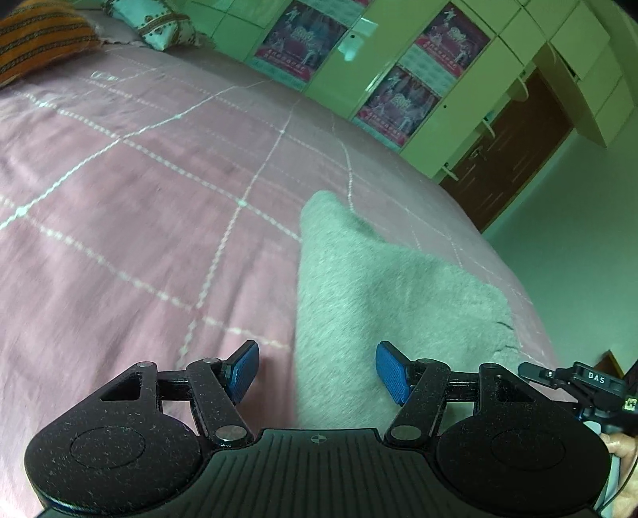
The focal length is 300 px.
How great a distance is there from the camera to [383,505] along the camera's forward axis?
0.04 meters

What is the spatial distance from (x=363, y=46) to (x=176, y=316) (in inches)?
72.55

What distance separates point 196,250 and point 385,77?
1813 millimetres

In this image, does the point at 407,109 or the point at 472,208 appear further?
the point at 472,208

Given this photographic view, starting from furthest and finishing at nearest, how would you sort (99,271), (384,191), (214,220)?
(384,191)
(214,220)
(99,271)

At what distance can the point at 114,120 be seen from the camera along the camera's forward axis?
25.3cm

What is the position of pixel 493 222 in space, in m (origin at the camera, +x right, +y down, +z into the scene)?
(1.837, -0.559, 2.683)

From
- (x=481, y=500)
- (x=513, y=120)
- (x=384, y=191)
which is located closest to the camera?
(x=481, y=500)

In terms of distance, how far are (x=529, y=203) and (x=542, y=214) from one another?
21.8 centimetres

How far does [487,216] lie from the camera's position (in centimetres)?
263.7

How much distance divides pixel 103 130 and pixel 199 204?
0.15 meters

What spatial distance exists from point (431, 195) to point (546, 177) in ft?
7.48

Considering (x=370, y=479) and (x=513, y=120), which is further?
(x=513, y=120)

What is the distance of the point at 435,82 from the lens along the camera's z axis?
1.49 m

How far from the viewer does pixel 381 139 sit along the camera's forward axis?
175.7 cm

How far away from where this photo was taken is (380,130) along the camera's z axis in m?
1.72

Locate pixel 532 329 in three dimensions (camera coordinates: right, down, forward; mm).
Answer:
(569, 141, 629)

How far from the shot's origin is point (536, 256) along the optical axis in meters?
2.12

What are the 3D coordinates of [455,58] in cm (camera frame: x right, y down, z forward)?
(87.3, -136.7, 135.7)

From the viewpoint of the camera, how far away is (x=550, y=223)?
2.04 meters

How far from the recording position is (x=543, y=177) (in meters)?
2.21

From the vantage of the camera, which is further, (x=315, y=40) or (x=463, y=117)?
(x=463, y=117)

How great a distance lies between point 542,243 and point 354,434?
2.86 metres
